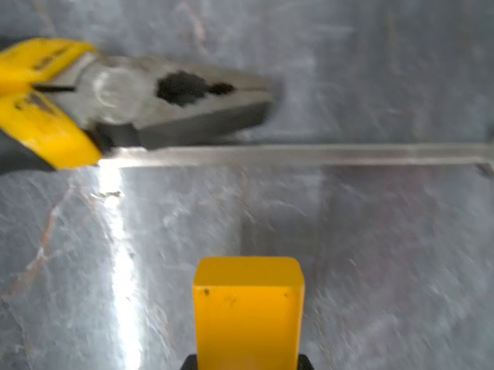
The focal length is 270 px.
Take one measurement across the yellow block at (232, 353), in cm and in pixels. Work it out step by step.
Physical size: about 2.9 cm
Opposite edges: (197, 353), (297, 353)
Size in the image = 297 - 197 = 100 px
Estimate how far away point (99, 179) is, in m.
0.098
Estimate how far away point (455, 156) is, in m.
0.100
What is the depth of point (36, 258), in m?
0.105
